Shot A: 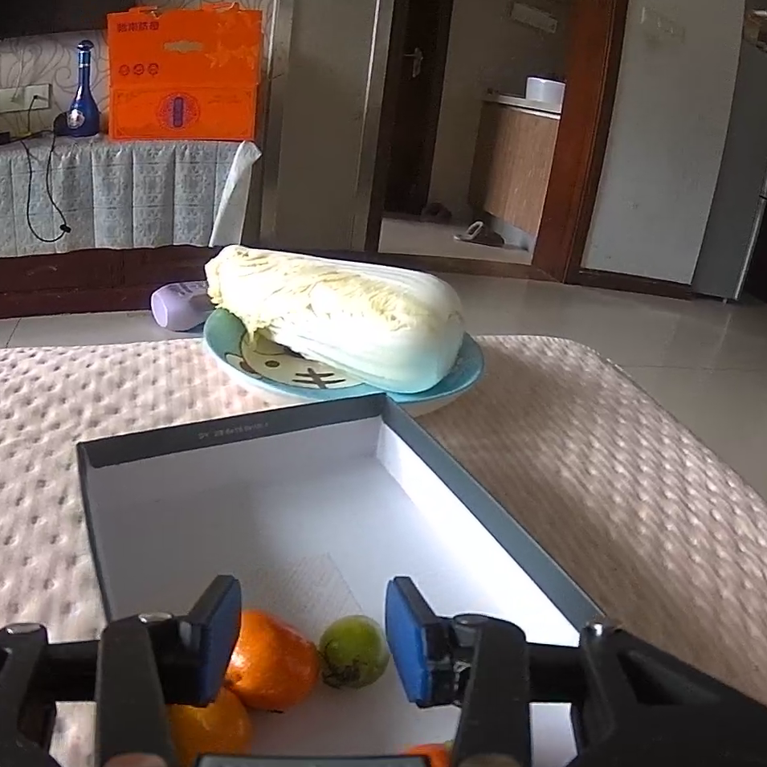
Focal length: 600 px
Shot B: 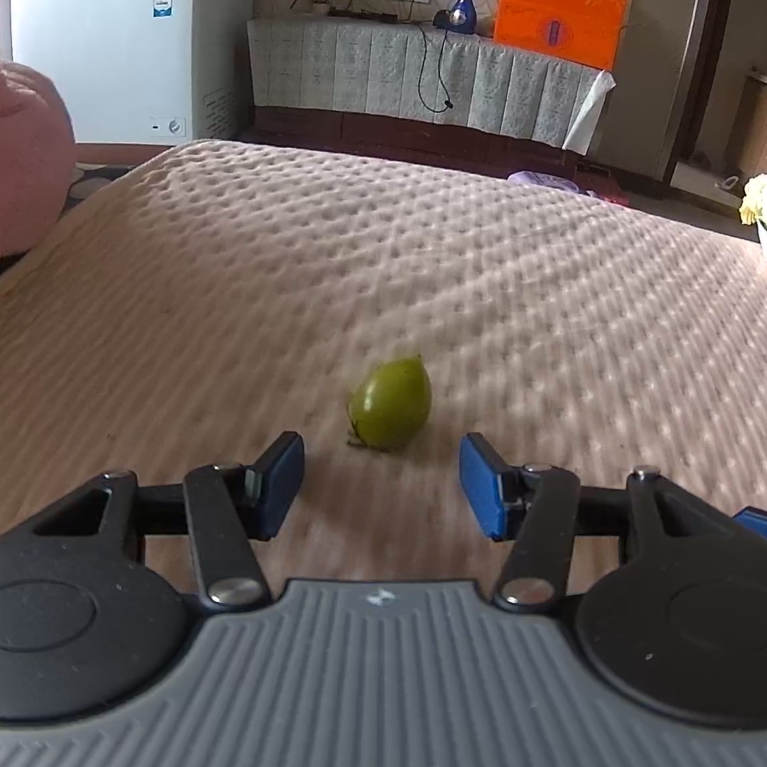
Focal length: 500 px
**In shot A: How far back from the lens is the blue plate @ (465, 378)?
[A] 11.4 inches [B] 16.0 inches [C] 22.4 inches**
[B] 16.0 inches

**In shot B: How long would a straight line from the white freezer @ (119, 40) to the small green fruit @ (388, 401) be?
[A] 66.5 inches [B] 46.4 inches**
[A] 66.5 inches

